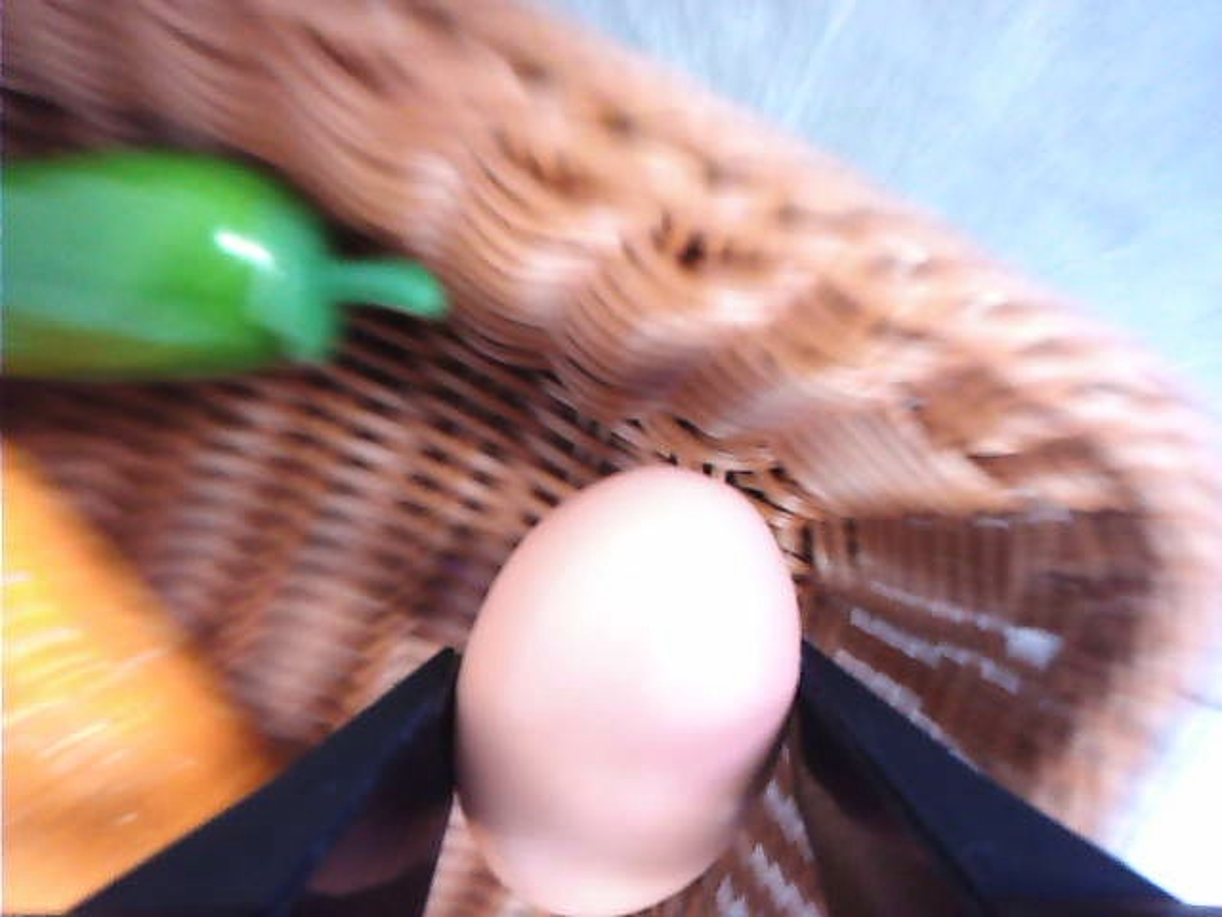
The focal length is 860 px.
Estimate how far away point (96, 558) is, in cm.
13.5
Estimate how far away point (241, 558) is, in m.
0.16
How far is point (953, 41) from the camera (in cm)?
15.9
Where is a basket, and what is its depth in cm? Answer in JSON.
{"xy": [982, 482], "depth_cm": 12.7}
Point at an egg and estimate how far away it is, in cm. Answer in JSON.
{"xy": [631, 673], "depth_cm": 9.9}
